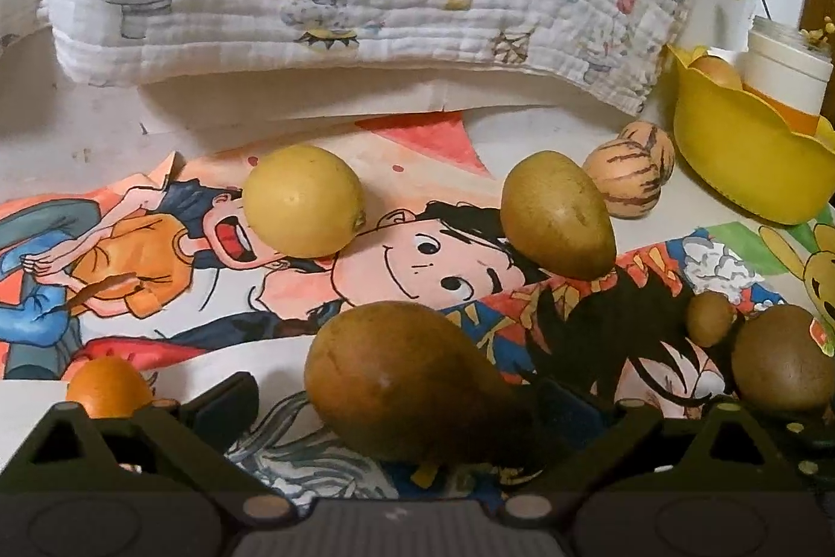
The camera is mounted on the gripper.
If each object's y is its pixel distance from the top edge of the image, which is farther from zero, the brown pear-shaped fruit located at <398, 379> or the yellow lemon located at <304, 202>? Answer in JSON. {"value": "the brown pear-shaped fruit"}
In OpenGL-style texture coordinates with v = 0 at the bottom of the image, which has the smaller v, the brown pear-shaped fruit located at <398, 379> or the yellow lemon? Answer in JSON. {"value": "the brown pear-shaped fruit"}
